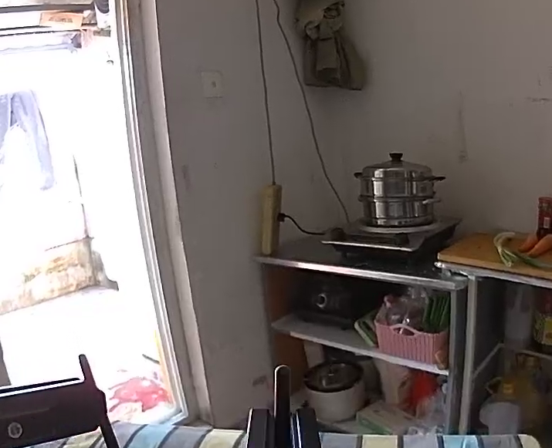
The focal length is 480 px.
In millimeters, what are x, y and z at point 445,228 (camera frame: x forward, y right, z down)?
(1390, 515, 3)

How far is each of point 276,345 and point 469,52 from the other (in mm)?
1272

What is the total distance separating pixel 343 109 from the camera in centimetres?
182.8

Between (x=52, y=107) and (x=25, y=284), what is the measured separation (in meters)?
1.24

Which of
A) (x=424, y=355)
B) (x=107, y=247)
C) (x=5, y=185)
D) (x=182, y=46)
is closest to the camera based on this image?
(x=424, y=355)

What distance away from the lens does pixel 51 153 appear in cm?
285.4

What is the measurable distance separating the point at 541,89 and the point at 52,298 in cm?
321.8

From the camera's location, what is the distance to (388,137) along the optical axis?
1735mm

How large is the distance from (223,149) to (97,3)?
1.54 meters

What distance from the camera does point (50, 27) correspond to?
2795 millimetres

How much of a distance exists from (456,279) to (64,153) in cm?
264.9

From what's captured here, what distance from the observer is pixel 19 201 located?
8.880ft

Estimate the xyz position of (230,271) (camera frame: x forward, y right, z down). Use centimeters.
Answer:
(155.6, -14.9, 15.3)

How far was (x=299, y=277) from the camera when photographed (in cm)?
171.2

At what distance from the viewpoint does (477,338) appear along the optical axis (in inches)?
47.71

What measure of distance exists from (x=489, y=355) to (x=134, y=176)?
4.025 feet

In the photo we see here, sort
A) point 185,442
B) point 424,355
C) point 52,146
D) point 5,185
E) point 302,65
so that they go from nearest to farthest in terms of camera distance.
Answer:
point 185,442, point 424,355, point 302,65, point 5,185, point 52,146

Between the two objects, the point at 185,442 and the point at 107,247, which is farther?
the point at 107,247

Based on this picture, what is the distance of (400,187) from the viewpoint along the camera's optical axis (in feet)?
4.62

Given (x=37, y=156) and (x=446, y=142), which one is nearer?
(x=446, y=142)

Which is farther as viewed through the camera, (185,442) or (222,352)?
(222,352)

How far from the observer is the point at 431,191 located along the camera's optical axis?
1416mm

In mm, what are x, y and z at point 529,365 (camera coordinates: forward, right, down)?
(1368, 845, 438)
